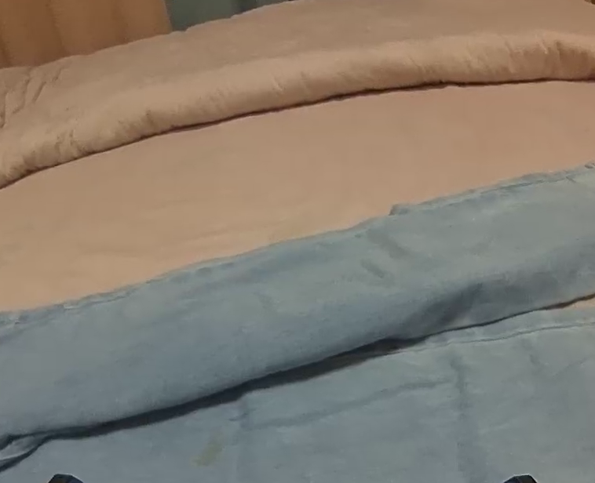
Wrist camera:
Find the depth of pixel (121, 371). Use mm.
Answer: 257
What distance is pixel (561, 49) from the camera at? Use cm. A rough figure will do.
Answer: 58
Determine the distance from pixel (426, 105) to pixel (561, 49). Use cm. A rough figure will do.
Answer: 24
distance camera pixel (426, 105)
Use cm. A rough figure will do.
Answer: 57
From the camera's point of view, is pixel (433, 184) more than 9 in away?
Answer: yes
